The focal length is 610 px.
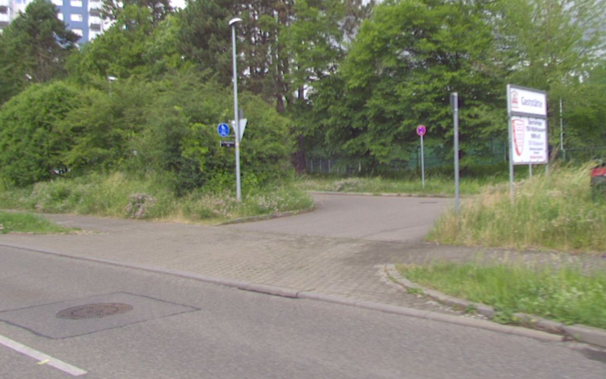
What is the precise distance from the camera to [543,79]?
86.1 feet

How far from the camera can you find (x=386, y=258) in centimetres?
1060

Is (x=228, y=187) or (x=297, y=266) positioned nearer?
(x=297, y=266)

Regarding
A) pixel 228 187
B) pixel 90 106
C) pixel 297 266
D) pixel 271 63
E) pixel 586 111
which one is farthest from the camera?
pixel 271 63

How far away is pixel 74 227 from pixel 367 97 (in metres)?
19.1

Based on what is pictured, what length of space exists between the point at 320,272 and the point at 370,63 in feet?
73.6

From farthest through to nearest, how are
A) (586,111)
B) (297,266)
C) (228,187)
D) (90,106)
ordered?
(90,106) → (586,111) → (228,187) → (297,266)

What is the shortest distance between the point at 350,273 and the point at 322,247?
3.43 metres

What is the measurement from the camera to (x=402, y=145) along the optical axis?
31620 millimetres

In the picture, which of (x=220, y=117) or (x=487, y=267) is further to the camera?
(x=220, y=117)

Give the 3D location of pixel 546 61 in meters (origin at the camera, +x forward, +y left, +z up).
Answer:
(24.93, -10.03, 5.15)

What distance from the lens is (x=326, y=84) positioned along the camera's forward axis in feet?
110

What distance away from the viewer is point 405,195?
91.1ft

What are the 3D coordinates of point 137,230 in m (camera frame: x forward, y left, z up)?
(17.51, 4.68, -1.12)

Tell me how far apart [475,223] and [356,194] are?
706 inches

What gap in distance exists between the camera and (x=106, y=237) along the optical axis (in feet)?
52.7

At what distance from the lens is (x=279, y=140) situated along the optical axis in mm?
22985

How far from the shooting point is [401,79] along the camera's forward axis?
35491 mm

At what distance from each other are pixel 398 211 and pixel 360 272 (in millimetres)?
11260

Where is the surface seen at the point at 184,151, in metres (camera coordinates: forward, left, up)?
(20.18, 3.88, 1.23)

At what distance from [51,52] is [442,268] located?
61695 millimetres

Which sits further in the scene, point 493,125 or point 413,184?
point 413,184

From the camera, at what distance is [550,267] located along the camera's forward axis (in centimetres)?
788
